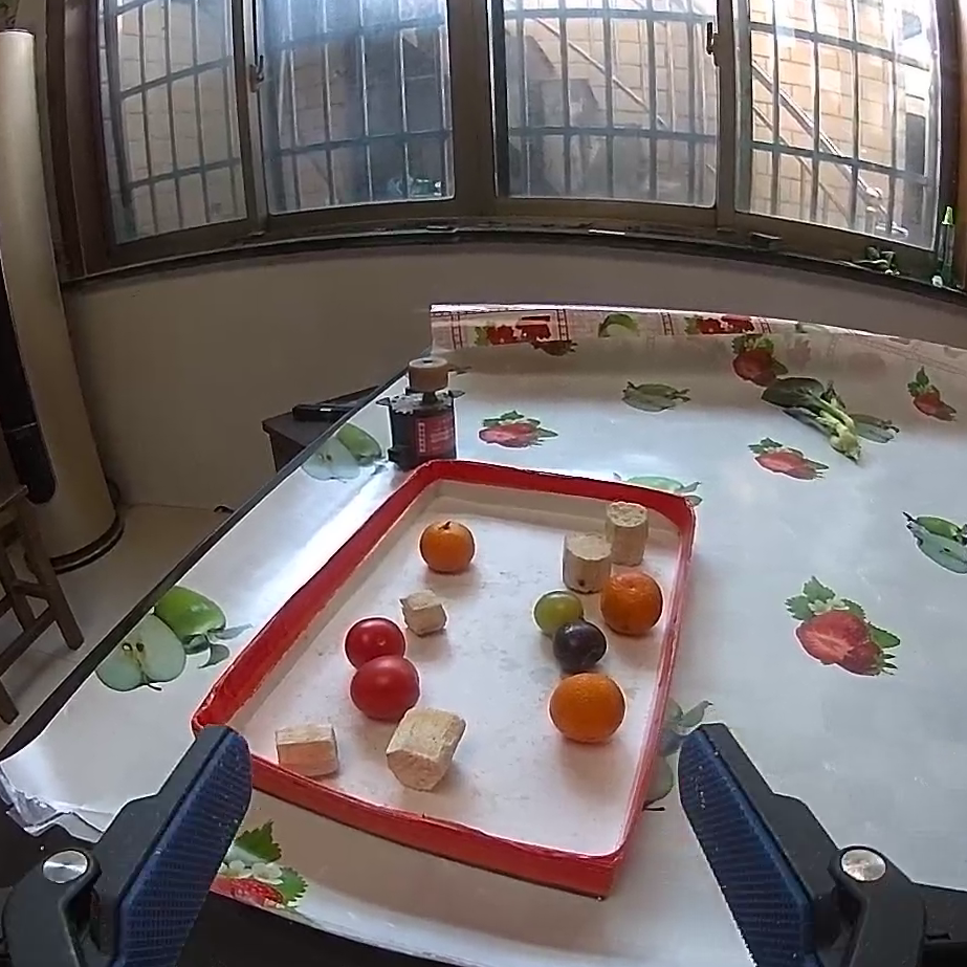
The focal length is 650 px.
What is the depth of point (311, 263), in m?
1.545
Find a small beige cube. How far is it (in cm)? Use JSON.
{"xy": [429, 733], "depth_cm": 27.1}
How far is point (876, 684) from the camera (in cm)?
31.3
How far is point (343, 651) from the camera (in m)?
0.359
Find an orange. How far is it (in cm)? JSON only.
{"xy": [586, 705], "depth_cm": 28.3}
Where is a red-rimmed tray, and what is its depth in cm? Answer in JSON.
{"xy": [533, 805], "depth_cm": 26.9}
